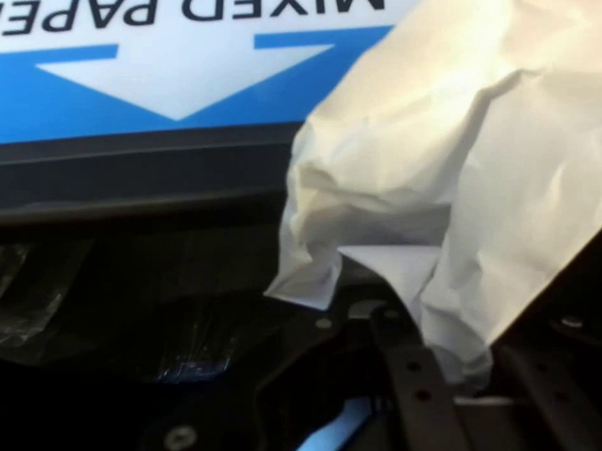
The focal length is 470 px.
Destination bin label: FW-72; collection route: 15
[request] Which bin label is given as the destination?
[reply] FW-72
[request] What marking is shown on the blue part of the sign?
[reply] There is a white arrow on the blue part of the sign.
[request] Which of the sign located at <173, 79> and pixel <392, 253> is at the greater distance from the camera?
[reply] the sign located at <173, 79>
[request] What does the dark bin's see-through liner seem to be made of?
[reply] Clear plastic
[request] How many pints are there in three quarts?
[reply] There are six pints in three quarts.
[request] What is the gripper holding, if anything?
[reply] A crumpled piece of white paper
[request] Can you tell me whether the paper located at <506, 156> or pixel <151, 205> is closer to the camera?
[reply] the paper located at <506, 156>
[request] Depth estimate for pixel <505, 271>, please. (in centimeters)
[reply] roughly 10.9 cm
